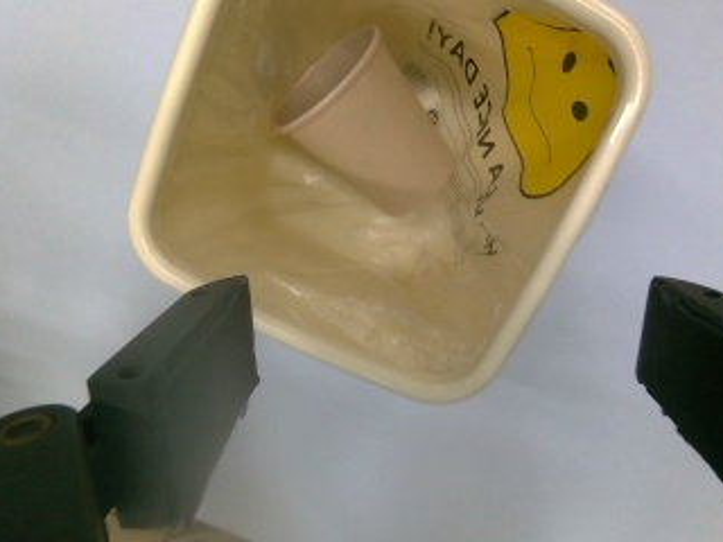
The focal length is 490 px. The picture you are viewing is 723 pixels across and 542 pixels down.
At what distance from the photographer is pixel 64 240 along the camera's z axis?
1.161 feet

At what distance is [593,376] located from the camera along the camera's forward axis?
1.081 feet

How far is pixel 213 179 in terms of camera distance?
0.24m

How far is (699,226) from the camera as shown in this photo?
30.3 centimetres

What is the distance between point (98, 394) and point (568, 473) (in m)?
0.36

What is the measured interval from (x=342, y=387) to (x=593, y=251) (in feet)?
0.65

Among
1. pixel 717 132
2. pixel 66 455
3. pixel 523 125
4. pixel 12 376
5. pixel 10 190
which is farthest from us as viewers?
pixel 12 376

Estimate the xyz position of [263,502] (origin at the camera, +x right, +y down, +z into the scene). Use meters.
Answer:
(-0.074, 0.178, 0.381)

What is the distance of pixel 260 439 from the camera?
14.53 inches

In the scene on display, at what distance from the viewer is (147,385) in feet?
0.21

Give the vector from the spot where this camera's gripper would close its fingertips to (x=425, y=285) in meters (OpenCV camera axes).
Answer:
(0.021, 0.000, 0.182)

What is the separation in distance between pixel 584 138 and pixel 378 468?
0.908 ft

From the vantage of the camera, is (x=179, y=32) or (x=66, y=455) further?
(x=179, y=32)

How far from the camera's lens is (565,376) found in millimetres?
332

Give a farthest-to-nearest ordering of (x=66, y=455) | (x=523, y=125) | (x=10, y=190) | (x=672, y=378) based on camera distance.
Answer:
(x=10, y=190), (x=523, y=125), (x=672, y=378), (x=66, y=455)

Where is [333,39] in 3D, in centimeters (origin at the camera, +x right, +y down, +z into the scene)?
(-1.6, -13.7, 29.2)

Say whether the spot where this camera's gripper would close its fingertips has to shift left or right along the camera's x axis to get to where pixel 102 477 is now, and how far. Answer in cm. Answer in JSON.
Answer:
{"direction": "left", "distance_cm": 5.3}

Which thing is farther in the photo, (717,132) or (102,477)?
(717,132)

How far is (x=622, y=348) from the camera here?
0.32m

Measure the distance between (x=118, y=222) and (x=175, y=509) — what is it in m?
0.32

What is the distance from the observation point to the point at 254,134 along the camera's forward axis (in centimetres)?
27.2

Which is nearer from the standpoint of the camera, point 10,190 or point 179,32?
point 179,32

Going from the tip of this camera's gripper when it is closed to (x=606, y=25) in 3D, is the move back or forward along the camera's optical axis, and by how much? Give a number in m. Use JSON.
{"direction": "forward", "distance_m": 0.045}

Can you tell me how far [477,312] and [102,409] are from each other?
16.9cm

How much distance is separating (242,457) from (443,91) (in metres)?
0.29

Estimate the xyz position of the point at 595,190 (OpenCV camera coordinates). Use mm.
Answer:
(82, -28, 166)

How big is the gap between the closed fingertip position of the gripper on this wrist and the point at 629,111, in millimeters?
107
